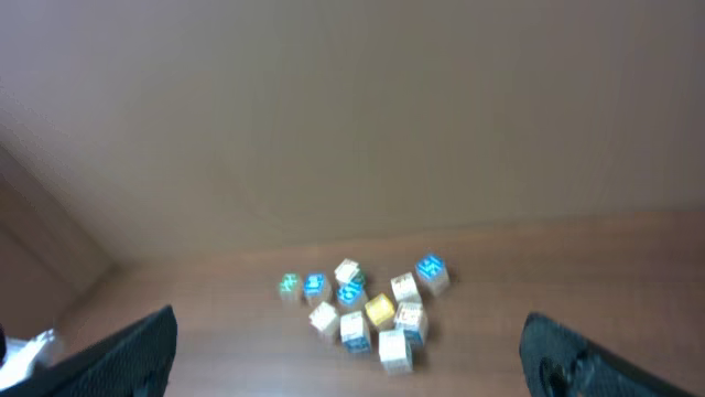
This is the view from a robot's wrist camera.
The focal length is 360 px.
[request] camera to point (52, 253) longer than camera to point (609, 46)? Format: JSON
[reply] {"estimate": true}
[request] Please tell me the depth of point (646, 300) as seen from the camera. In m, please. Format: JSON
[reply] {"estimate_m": 0.367}
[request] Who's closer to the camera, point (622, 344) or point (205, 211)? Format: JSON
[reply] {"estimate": "point (622, 344)"}
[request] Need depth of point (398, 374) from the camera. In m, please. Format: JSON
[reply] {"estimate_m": 0.401}
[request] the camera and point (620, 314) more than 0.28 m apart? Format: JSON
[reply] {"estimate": true}
